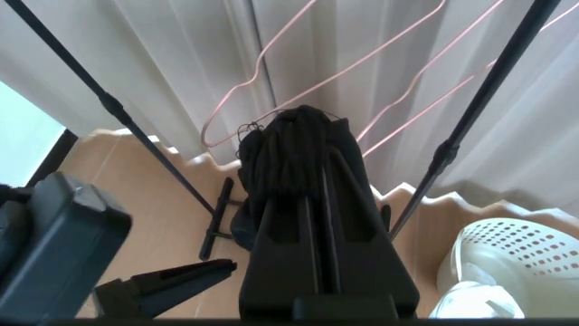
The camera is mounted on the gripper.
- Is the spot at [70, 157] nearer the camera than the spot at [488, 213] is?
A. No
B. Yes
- A. No
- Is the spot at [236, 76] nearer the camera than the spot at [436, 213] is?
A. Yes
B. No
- A. Yes
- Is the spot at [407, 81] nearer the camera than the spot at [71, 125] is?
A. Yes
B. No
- A. Yes
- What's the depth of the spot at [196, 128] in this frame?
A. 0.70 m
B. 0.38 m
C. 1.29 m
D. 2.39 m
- C. 1.29 m
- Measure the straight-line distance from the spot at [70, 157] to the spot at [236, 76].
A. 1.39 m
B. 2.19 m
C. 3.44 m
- A. 1.39 m
